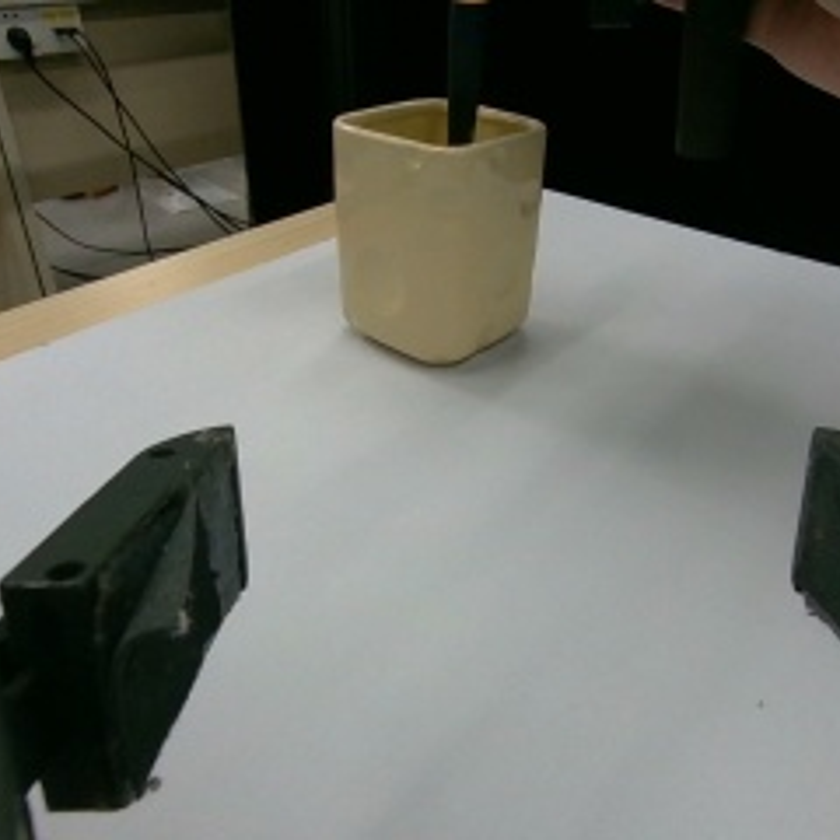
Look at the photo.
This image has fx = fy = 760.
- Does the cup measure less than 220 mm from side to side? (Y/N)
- Y
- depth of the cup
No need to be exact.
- 342 mm, roughly.
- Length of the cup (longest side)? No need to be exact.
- close to 137 mm
